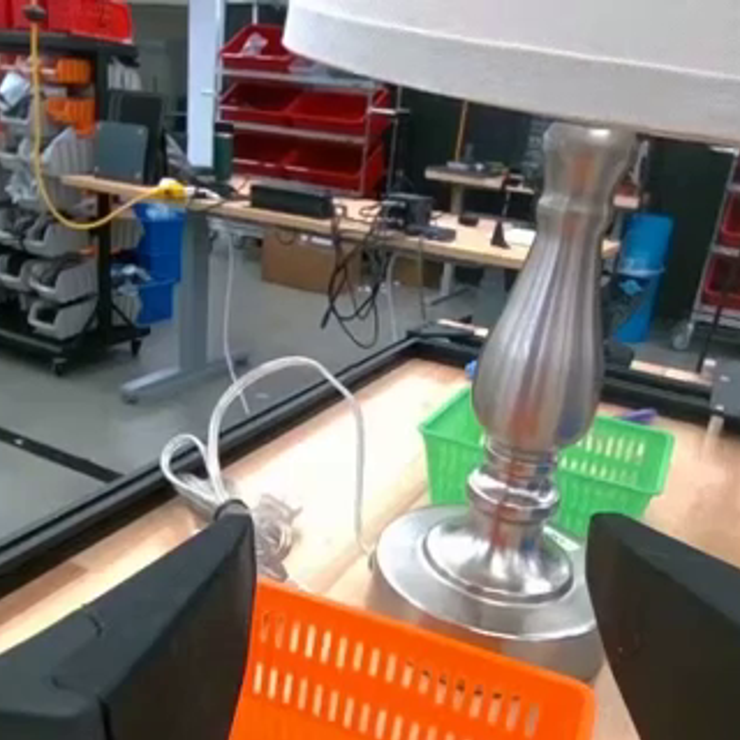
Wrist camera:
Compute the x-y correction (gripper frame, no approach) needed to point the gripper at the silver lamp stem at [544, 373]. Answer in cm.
You'd move 7 cm right and 4 cm down.
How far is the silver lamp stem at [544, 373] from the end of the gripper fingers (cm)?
Distance is 23 cm.
